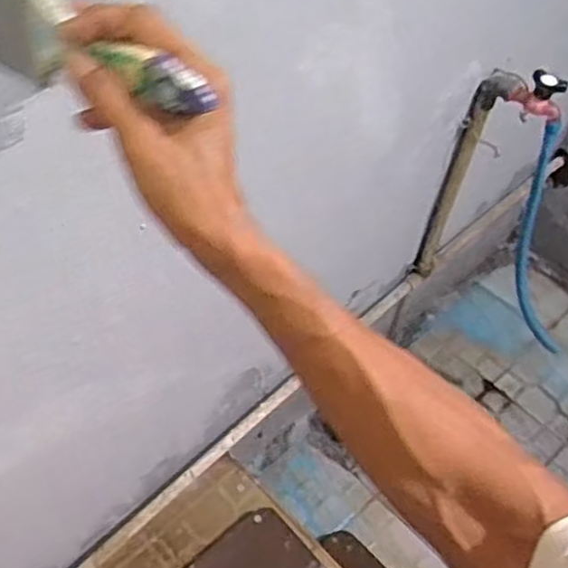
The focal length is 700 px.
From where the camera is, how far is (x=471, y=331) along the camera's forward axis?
1.850 m

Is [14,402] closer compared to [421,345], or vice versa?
[14,402]

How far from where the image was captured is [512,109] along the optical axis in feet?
3.589

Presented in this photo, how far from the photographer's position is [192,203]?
36.8 cm

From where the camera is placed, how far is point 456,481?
1.221ft

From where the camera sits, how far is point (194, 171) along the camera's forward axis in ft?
1.197

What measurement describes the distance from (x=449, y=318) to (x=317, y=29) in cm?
119.6

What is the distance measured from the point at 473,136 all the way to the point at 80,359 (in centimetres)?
72.9

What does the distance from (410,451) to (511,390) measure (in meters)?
1.392

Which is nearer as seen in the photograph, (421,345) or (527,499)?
(527,499)

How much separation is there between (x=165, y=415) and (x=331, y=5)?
25.36 inches

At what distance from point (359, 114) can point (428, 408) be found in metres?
0.552

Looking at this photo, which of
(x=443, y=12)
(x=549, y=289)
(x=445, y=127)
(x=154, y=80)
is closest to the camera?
(x=154, y=80)

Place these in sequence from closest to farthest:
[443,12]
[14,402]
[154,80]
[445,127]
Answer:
[154,80] → [14,402] → [443,12] → [445,127]

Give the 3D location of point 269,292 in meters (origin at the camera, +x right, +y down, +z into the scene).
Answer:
(-0.008, 0.005, 0.375)

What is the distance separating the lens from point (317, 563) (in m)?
1.191

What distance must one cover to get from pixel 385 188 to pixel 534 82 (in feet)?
0.823

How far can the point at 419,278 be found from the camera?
57.11 inches

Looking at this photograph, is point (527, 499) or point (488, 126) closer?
point (527, 499)

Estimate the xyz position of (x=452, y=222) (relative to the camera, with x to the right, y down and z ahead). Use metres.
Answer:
(0.314, -0.114, 1.357)

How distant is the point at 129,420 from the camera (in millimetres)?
975

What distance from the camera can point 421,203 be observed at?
125.5cm

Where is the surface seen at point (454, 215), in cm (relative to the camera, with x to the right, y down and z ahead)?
(31.0, -12.3, 132.5)
